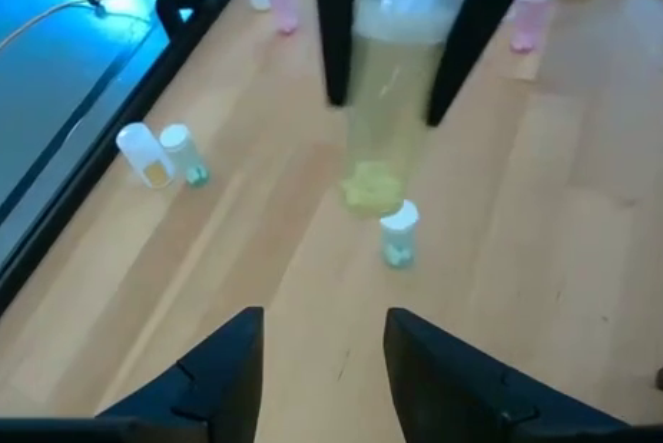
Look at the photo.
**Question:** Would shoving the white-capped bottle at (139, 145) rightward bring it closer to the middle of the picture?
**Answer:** Yes

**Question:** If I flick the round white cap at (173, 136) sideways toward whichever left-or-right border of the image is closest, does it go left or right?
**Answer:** Left

